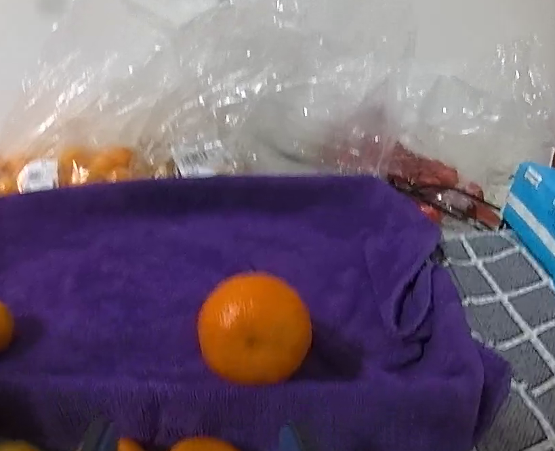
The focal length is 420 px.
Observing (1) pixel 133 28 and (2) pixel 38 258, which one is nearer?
(2) pixel 38 258

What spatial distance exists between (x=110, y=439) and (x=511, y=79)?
0.456 metres

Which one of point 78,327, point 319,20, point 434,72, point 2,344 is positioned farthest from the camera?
point 434,72

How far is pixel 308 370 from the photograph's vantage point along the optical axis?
0.190 metres

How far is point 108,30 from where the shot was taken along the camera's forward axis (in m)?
0.340

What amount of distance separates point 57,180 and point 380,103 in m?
0.289

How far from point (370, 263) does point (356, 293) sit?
2.9 centimetres

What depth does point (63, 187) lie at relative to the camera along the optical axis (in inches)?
12.21

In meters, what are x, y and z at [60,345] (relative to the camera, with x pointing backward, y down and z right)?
(-0.198, 0.062, -0.118)

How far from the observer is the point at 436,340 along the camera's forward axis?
0.191 meters

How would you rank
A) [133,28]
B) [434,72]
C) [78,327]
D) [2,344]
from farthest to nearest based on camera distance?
[434,72] > [133,28] > [78,327] > [2,344]

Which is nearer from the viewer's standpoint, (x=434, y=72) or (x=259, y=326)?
(x=259, y=326)

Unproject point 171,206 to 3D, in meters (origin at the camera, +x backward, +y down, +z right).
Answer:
(-0.316, -0.016, -0.081)

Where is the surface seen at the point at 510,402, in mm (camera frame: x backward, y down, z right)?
(-169, 76, 119)

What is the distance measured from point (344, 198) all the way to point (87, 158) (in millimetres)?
234

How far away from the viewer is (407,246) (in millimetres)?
249

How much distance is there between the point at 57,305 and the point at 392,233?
0.722ft

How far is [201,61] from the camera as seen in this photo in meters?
0.356

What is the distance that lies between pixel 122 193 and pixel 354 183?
17.8 centimetres

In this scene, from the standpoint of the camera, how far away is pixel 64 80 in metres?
0.355

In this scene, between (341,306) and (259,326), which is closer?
(259,326)

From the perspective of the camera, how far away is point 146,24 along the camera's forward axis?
13.76 inches

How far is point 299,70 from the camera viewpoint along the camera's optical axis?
313mm
